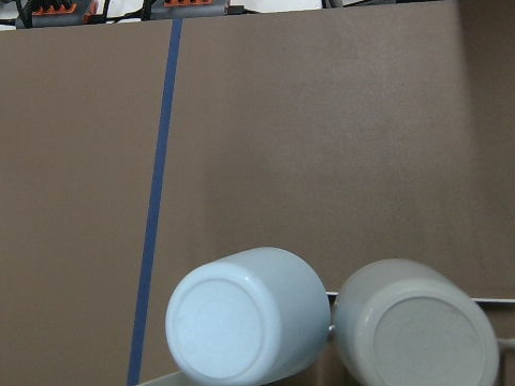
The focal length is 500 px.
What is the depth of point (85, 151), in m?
0.46
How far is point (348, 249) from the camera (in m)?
0.38
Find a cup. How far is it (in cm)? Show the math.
Location: (247, 317)
Opposite edges: (228, 257), (266, 383)
Apparent size = √((266 − 228)² + (383 − 257)²) = 132 px
Physical size ≈ 5.8 cm
Distance from the camera = focal length × physical size / apparent size = 500 × 5.8 / 132 = 22.0 cm
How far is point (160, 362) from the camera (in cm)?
38.0
